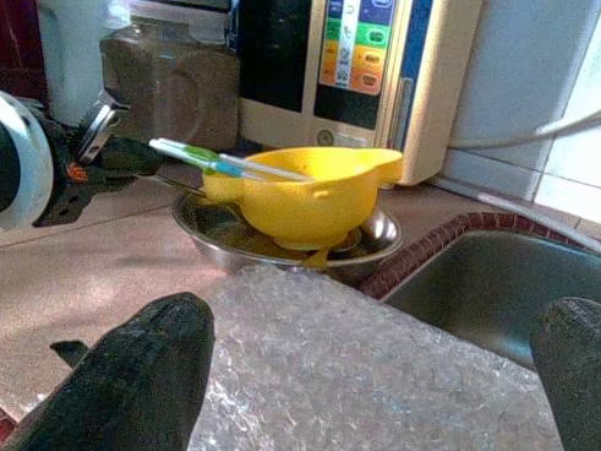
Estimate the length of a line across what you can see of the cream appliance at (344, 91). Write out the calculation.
True span ≈ 22.9 cm
Opposite edges: (241, 91), (459, 91)
Span in pixels = 459 - 241 = 218 px
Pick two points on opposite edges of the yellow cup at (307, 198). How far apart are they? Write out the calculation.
True span ≈ 11.2 cm
Opposite edges: (211, 198), (376, 198)
Span in pixels = 376 - 211 = 165 px
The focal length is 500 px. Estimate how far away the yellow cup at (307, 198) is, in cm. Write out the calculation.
Depth = focal length × true span / span in pixels = 500 × 11.2 / 165 = 33.9 cm
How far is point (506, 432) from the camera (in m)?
0.183
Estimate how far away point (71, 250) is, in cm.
31.6
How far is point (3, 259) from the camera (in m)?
0.295
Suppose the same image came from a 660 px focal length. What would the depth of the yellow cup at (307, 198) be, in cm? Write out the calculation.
Depth = focal length × true span / span in pixels = 660 × 11.2 / 165 = 44.8 cm
